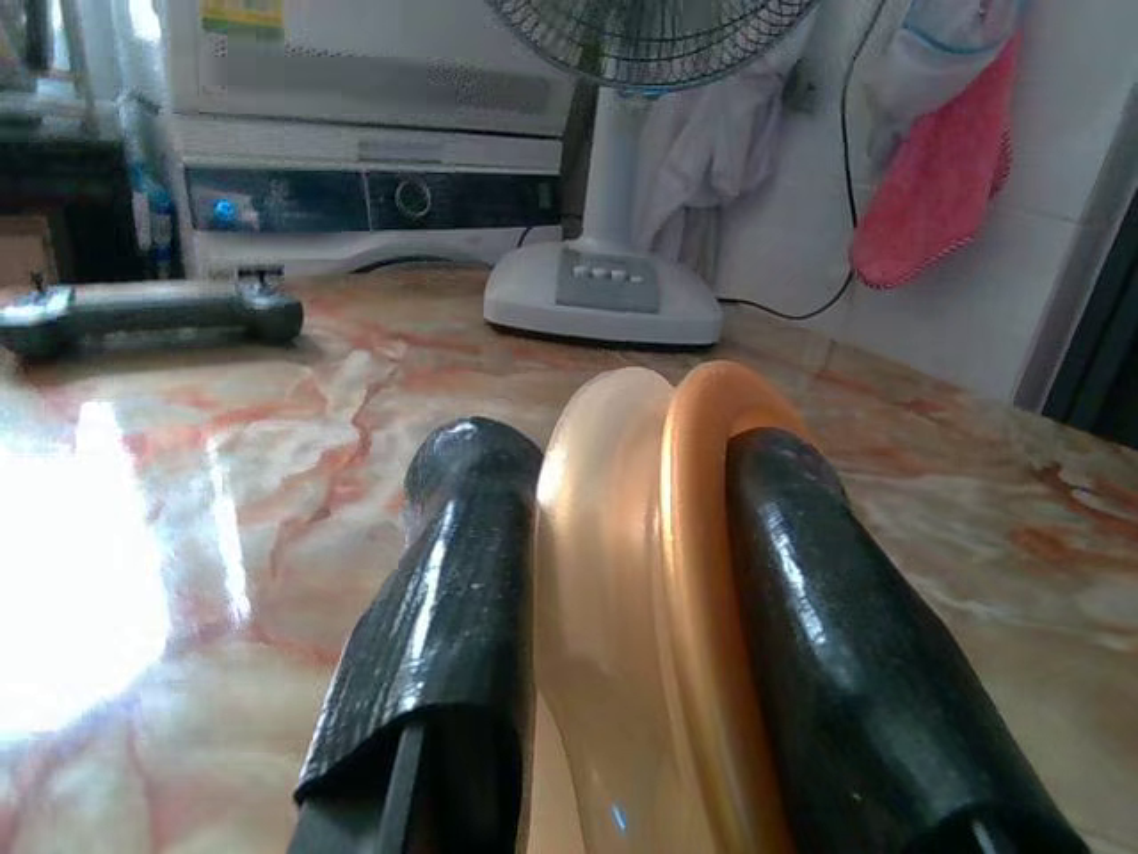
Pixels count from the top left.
Putting the white fan into the spot the dark handheld controller currently occupies means moving it which way in the image, left or right? left
To crop this photo so the dark handheld controller is cut out but the white fan stays in, which side should be trimmed: left or right? left
